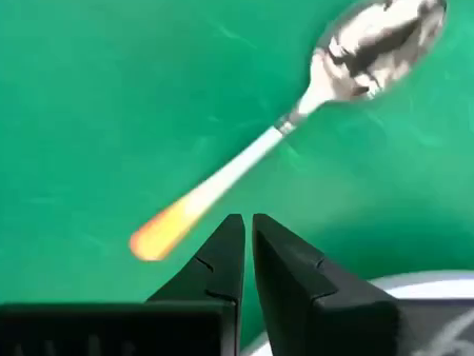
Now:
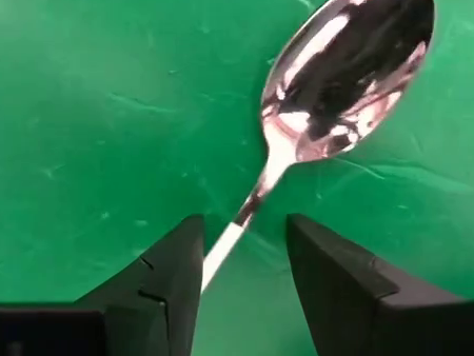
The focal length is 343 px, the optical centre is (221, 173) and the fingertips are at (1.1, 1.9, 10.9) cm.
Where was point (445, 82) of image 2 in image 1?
[444, 67]
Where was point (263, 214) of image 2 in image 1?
[297, 133]
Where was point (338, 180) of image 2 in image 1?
[354, 120]
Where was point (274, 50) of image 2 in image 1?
[332, 15]
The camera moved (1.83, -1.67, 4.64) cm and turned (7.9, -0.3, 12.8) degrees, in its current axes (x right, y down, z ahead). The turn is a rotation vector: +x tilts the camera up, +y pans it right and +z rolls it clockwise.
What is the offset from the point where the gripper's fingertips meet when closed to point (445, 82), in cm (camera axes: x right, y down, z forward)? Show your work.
In image 1: (444, 67)
Lens distortion: small
Without the rotation = (444, 67) rotated by (-7.9, 0.3, -12.8) degrees = (414, 72)
Shift in x = 414 − 445 = -31 px
Pixels from centre = 414 − 221 = 193 px
Depth = (focal length × move right − pixels from centre × move ahead) / shift = (343 × 1.83 − 193 × 4.64) / (-31) = (627.69 − 895.52) / (-31) = -267.83 / (-31) = 8.6 cm
Right of the camera = (x − centre x) × depth / focal length = (445 − 221) × 8.6 / 343 = 5.6 cm
Down from the camera = (y − centre y) × depth / focal length = (82 − 173) × 8.6 / 343 = -2.3 cm
Offset = (right, down, depth) − fingertips = (5.6, -2.3, 8.6) − (1.1, 1.9, 10.9) = (4.5, -4.2, -2.3) cm
Is that point where the fingertips would close? no
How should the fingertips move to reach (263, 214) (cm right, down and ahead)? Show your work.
In image 1: (297, 133)
Lens distortion: small
Without the rotation = (297, 133) rotated by (-7.9, 0.3, -12.8) degrees = (293, 164)
Shift in y = 164 − 214 = -50 px
Pixels from centre = 164 − 173 = -9 px
Depth = (focal length × move down − pixels from centre × move ahead) / shift = (343 × (-1.67) − (-9) × 4.64) / (-50) = (-572.81 − (-41.76)) / (-50) = -531.05 / (-50) = 10.6 cm
Right of the camera = (x − centre x) × depth / focal length = (263 − 221) × 10.6 / 343 = 1.3 cm
Down from the camera = (y − centre y) × depth / focal length = (214 − 173) × 10.6 / 343 = 1.3 cm
Offset = (right, down, depth) − fingertips = (1.3, 1.3, 10.6) − (1.1, 1.9, 10.9) = (0.2, -0.6, -0.3) cm
Is that point where the fingertips would close? yes
